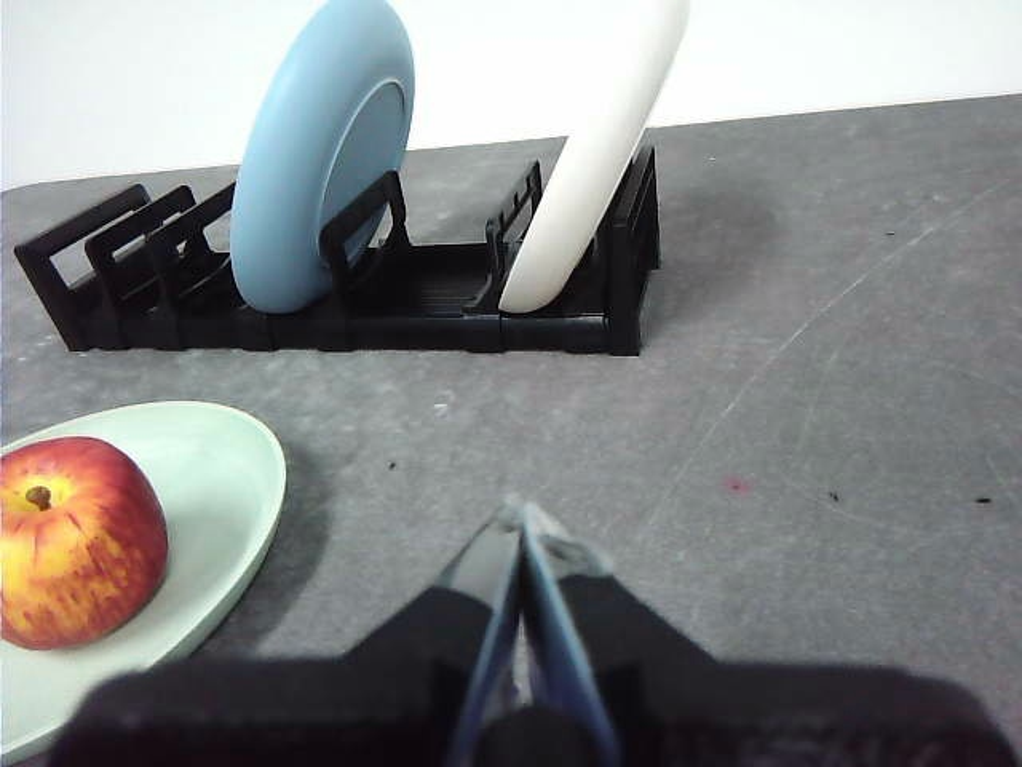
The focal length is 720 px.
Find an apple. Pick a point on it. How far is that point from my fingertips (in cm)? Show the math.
Where the fingertips would meet: at (523, 520), depth ≈ 13.4 cm
Apple: at (83, 539), depth ≈ 25.0 cm
Forward = object depth - fingertip depth = 25.0 - 13.4 = 11.6 cm
Right of the fingertips ≈ -15.2 cm
Down from the fingertips ≈ 2.9 cm
Total distance = √(forward² + right² + down²) = √(11.6² + (-15.2)² + 2.9²) = 19.3 cm
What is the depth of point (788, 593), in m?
0.254
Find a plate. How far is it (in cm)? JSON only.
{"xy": [221, 512], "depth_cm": 33.7}
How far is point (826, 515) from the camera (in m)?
0.280
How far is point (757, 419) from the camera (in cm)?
33.4
